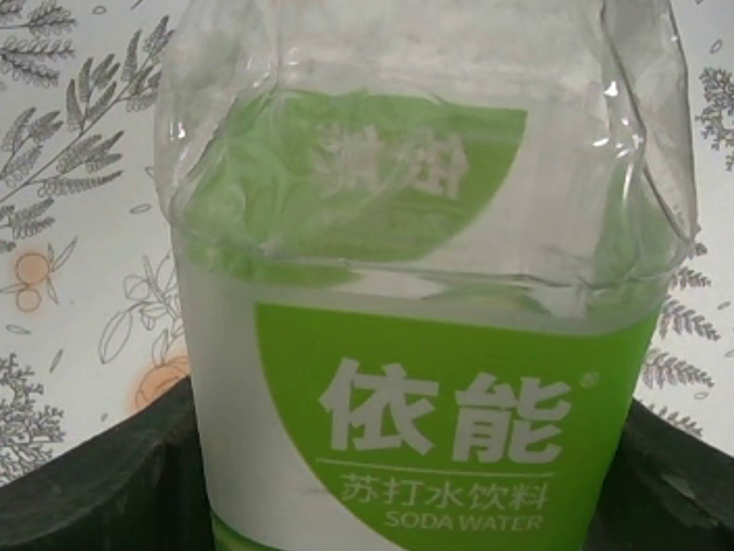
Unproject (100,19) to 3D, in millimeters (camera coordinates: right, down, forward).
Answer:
(-89, -86, 275)

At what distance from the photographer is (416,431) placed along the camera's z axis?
0.089 meters

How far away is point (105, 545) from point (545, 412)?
4.7cm

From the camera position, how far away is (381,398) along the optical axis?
0.287ft

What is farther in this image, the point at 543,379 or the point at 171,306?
the point at 171,306

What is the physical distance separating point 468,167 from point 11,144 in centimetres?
23.3

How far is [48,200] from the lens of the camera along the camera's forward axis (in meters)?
0.283

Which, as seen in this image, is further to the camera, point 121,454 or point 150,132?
point 150,132

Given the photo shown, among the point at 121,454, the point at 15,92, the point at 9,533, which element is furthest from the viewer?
the point at 15,92

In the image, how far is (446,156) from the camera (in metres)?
0.090

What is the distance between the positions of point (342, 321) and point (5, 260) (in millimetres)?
235

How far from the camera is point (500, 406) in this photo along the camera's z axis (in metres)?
0.087

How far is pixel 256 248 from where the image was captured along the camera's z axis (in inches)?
3.33

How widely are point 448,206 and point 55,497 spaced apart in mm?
50

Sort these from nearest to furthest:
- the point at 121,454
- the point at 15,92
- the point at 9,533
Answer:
the point at 9,533
the point at 121,454
the point at 15,92

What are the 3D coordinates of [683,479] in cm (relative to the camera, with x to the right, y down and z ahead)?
(3.4, 2.2, 8.5)

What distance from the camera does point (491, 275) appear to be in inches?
3.29

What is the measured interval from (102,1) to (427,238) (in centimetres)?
22.9

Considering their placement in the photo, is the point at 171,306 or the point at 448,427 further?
the point at 171,306

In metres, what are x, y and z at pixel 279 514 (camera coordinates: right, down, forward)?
(-0.010, 0.028, 0.097)

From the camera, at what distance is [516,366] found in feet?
0.279

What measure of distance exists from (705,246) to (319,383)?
245 millimetres

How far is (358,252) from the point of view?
8.4 cm
